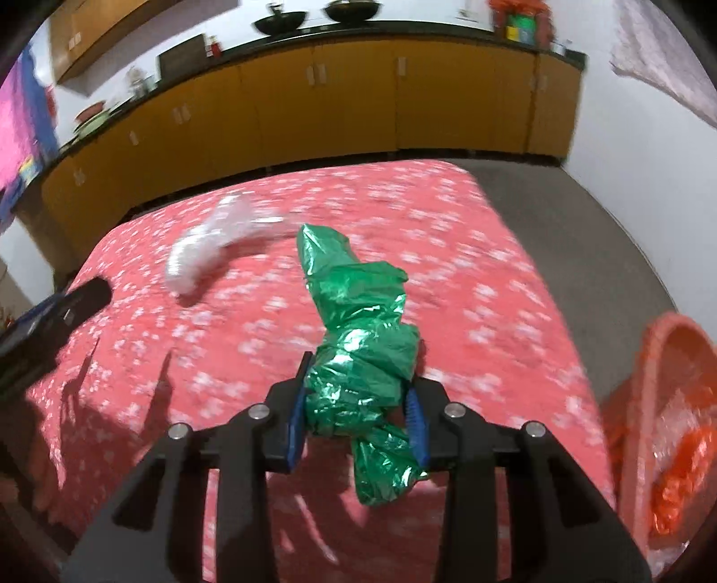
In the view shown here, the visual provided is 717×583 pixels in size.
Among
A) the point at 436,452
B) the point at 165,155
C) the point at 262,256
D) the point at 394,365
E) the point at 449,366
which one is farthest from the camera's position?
the point at 165,155

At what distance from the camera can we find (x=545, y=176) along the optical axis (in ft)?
4.030

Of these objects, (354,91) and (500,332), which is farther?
(354,91)

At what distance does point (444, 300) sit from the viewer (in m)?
0.166

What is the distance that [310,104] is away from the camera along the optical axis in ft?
3.666

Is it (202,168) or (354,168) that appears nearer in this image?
(354,168)

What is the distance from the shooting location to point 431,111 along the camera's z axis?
1151mm

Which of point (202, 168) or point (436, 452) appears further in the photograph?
point (202, 168)

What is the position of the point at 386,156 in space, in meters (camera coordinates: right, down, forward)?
(0.156, -0.745, 1.396)

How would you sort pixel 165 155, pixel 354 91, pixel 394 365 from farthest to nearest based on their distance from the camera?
1. pixel 165 155
2. pixel 354 91
3. pixel 394 365

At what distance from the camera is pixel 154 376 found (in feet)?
0.461

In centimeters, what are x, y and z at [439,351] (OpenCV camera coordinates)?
(4.4, 3.3, 14.4)

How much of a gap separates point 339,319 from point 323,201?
0.581 ft

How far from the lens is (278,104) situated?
1.099 m

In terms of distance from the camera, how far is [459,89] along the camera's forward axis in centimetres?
103.6

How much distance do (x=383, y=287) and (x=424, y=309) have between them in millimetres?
63

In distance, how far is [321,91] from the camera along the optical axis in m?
1.069

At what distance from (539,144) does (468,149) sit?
478 millimetres

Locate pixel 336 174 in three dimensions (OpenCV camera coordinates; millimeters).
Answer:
(-24, -130, 288)

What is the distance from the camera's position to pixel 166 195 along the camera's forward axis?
1.408 metres

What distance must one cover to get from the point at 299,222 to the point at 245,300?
8.9 centimetres

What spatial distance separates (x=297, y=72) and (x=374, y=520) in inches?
57.81

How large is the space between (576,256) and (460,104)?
92.4 cm
